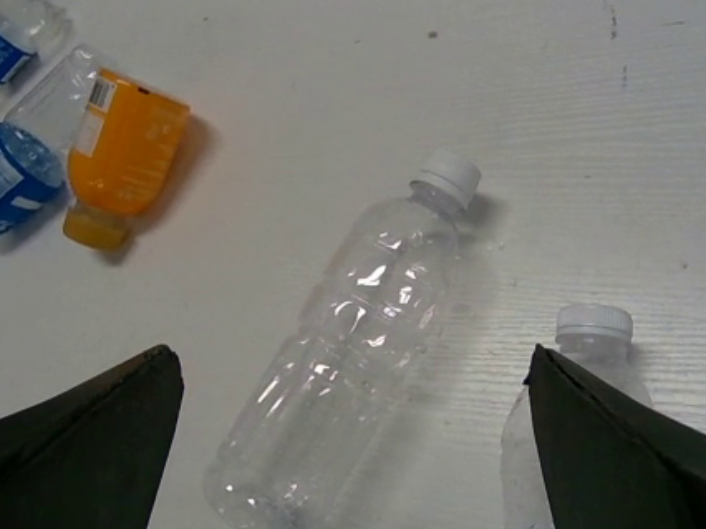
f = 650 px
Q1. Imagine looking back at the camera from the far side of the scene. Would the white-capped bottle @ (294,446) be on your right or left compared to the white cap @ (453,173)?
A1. Right

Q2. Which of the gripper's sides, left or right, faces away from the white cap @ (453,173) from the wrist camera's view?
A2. Left

